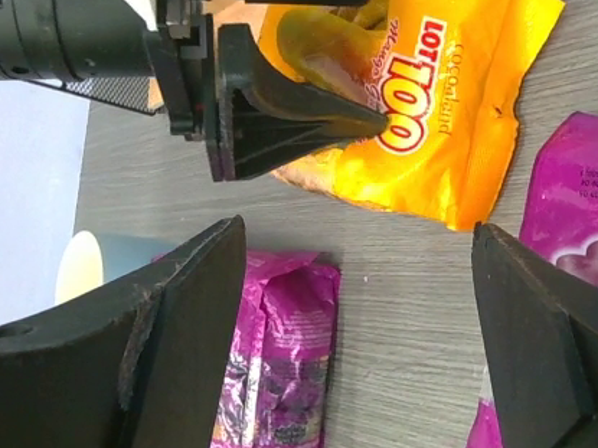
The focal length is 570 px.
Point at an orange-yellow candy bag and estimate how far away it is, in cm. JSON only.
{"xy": [444, 64], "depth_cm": 26.6}
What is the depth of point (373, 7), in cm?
31.5
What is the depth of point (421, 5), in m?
0.272
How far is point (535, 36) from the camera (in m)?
0.281
